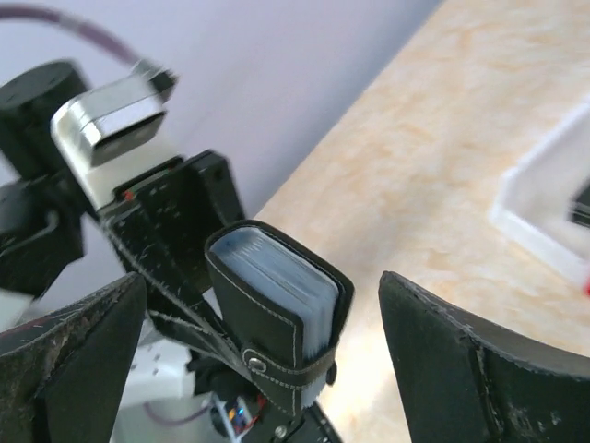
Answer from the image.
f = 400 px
> How far is the card holder at (285, 294) from me, looking through this camera?
(a) 106 millimeters
(b) 173 millimeters
(c) 285 millimeters
(b) 173 millimeters
> Measure the card holder at (285, 294) for me, longest side.
(a) 46 millimeters
(b) 196 millimeters
(c) 95 millimeters
(c) 95 millimeters
